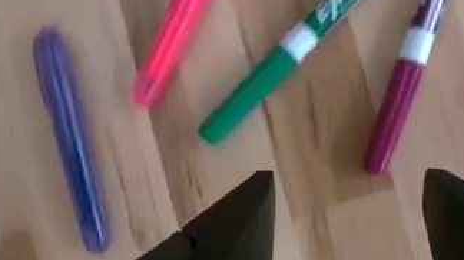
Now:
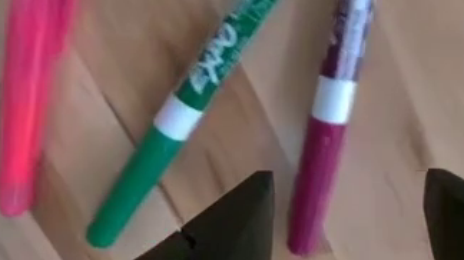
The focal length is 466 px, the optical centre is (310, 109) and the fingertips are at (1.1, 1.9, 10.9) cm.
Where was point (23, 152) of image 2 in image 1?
[170, 52]
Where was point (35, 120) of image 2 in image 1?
[186, 30]
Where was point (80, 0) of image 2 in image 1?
out of view
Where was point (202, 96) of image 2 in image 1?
[322, 26]
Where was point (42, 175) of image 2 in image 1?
[173, 79]
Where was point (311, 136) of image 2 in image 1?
[396, 74]
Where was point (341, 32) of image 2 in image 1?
out of view
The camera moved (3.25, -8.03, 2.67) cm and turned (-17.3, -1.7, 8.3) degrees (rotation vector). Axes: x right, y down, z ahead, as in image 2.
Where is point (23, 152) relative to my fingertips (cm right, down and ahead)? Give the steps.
In image 1: (170, 52)
Lens distortion: small
With the camera's turn undone = (170, 52) rotated by (17.3, 1.7, -8.3) degrees = (156, -77)
Parallax in y = -77 - 152 = -229 px
Pixels from centre = -77 - 109 = -186 px
Depth = (focal length * move down - pixels from centre * move ahead) / parallax = (466 * (-8.03) - (-186) * 2.67) / (-229) = (-3741.98 - (-496.62)) / (-229) = -3245.36 / (-229) = 14.2 cm
Right of the camera = (x - centre x) * depth / focal length = (23 - 310) * 14.2 / 466 = -8.7 cm
Down from the camera = (y - centre y) * depth / focal length = (152 - 109) * 14.2 / 466 = 1.3 cm
Offset = (right, down, depth) - fingertips = (-8.7, 1.3, 14.2) - (1.1, 1.9, 10.9) = (-9.8, -0.6, 3.3) cm
Between the fingers? no
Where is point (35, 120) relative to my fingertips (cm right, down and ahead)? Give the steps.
In image 1: (186, 30)
Lens distortion: small
With the camera's turn undone = (186, 30) rotated by (17.3, 1.7, -8.3) degrees = (168, -105)
Parallax in y = -105 - 120 = -225 px
Pixels from centre = -105 - 109 = -214 px
Depth = (focal length * move down - pixels from centre * move ahead) / parallax = (466 * (-8.03) - (-214) * 2.67) / (-225) = (-3741.98 - (-571.38)) / (-225) = -3170.6 / (-225) = 14.1 cm
Right of the camera = (x - centre x) * depth / focal length = (35 - 310) * 14.1 / 466 = -8.3 cm
Down from the camera = (y - centre y) * depth / focal length = (120 - 109) * 14.1 / 466 = 0.3 cm
Offset = (right, down, depth) - fingertips = (-8.3, 0.3, 14.1) - (1.1, 1.9, 10.9) = (-9.4, -1.6, 3.2) cm
Between the fingers? no
